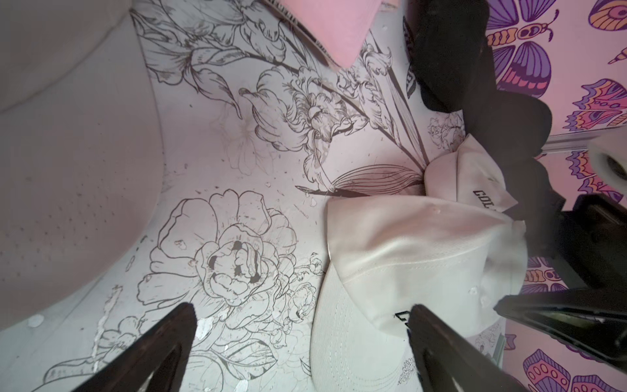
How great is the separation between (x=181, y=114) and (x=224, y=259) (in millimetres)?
95

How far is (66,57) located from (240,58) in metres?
0.09

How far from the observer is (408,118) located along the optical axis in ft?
0.96

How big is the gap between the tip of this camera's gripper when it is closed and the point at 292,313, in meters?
0.10

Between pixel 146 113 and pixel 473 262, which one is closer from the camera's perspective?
pixel 146 113

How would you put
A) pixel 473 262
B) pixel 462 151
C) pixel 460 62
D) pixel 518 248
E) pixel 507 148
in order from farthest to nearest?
pixel 507 148, pixel 462 151, pixel 460 62, pixel 518 248, pixel 473 262

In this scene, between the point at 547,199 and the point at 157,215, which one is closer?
the point at 157,215

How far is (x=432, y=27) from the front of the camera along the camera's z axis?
0.834 feet

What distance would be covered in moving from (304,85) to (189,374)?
0.721 ft

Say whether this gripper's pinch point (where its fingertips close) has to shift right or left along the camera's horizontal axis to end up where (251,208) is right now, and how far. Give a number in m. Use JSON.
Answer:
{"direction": "left", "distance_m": 0.040}

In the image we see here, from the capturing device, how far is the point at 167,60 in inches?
5.35

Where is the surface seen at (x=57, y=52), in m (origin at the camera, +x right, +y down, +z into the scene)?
(-0.122, -0.065, 0.109)

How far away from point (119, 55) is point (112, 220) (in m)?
0.09

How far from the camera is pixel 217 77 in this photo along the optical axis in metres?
0.15

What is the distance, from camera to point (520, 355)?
556mm

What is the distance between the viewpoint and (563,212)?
0.657ft

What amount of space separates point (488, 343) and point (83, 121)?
2.363 ft

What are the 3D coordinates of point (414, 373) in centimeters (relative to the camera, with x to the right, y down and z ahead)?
(15.4, 23.5, 30.3)

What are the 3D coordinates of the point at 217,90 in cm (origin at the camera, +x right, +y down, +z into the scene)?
(-6.0, -6.6, 15.3)

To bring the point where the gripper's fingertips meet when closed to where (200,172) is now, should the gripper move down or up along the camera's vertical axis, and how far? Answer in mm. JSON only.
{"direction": "up", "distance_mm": 63}

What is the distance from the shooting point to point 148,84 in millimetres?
130

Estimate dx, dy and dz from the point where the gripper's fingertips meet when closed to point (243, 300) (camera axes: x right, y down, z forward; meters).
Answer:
(-0.045, 0.025, 0.068)

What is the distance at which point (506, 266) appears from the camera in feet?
0.66

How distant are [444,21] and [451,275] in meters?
0.26

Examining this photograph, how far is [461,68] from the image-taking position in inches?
10.19

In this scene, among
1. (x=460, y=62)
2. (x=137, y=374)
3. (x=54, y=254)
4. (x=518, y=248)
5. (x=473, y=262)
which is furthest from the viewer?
(x=460, y=62)

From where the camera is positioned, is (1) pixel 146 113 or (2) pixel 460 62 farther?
(2) pixel 460 62
